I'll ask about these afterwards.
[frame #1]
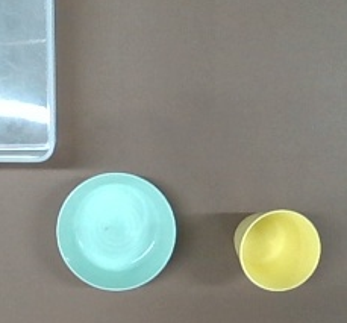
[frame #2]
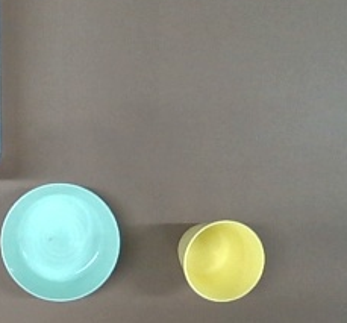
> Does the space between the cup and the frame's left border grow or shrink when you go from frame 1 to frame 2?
Shrink
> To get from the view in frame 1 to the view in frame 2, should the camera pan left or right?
Right
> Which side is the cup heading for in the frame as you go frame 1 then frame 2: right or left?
Left
